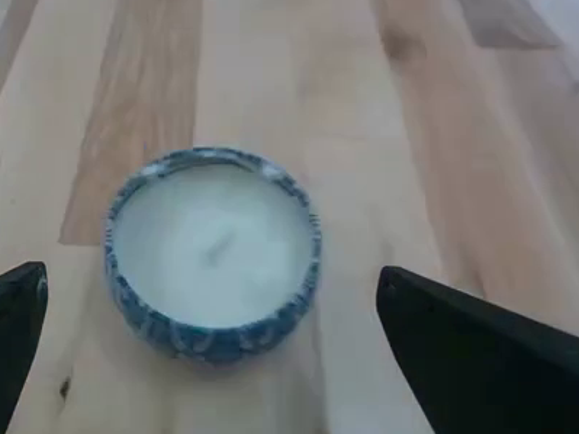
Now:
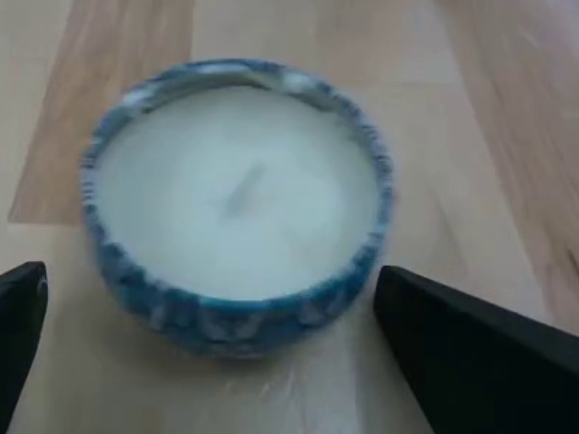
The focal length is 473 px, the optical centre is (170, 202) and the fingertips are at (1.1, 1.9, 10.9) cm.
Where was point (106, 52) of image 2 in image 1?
[129, 110]
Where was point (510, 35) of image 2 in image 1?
[446, 98]
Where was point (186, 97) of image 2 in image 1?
[189, 168]
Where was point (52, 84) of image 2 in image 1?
[88, 134]
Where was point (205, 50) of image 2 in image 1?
[207, 112]
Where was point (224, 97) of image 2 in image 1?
[216, 171]
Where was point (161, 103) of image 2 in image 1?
[171, 171]
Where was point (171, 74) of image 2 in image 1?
[180, 154]
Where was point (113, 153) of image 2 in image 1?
[131, 208]
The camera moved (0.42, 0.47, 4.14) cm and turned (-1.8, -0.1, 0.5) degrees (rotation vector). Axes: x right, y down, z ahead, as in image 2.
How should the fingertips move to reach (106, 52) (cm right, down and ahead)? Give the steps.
In image 1: (129, 110)
Lens distortion: small
With the camera's turn undone = (129, 110) rotated by (1.8, 0.1, -0.5) degrees = (129, 95)
Parallax in y = 95 - 52 = 43 px
Pixels from centre = 95 - 202 = -107 px
Depth = (focal length * move down - pixels from centre * move ahead) / parallax = (473 * 0.47 - (-107) * 4.14) / 43 = (222.31 - (-442.98)) / 43 = 665.29 / 43 = 15.5 cm
Right of the camera = (x - centre x) * depth / focal length = (106 - 170) * 15.5 / 473 = -2.1 cm
Down from the camera = (y - centre y) * depth / focal length = (52 - 202) * 15.5 / 473 = -4.9 cm
From the fingertips = (right, down, depth) - fingertips = (-2.1, -4.9, 15.5) - (1.1, 1.9, 10.9) = (-3.2, -6.8, 4.6) cm
Between the fingers? no
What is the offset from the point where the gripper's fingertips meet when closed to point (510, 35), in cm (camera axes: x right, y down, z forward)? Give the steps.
In image 1: (446, 98)
Lens distortion: small
With the camera's turn undone = (446, 98) rotated by (1.8, 0.1, -0.5) degrees = (448, 80)
Parallax in x = 448 - 510 = -62 px
Pixels from centre = 448 - 170 = 278 px
Depth = (focal length * move right - pixels from centre * move ahead) / parallax = (473 * 0.42 - 278 * 4.14) / (-62) = (198.66 - 1150.92) / (-62) = -952.26 / (-62) = 15.4 cm
Right of the camera ~ 11.3 cm
Down from the camera ~ -5.5 cm
From the fingertips = (right, down, depth) - fingertips = (11.3, -5.5, 15.4) - (1.1, 1.9, 10.9) = (10.2, -7.4, 4.5) cm
Between the fingers? no
